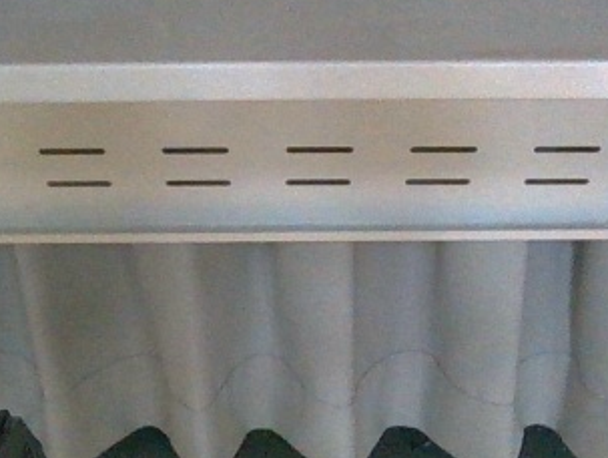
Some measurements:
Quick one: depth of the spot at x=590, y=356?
approx. 0.717 meters
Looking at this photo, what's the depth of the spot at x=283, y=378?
approx. 0.761 meters
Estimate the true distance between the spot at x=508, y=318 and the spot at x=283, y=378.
approx. 0.214 meters
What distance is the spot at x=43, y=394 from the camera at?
approx. 0.735 meters
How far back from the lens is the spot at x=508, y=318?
approx. 0.708 meters
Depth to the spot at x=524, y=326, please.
approx. 0.752 meters
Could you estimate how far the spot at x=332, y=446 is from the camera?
approx. 0.738 meters
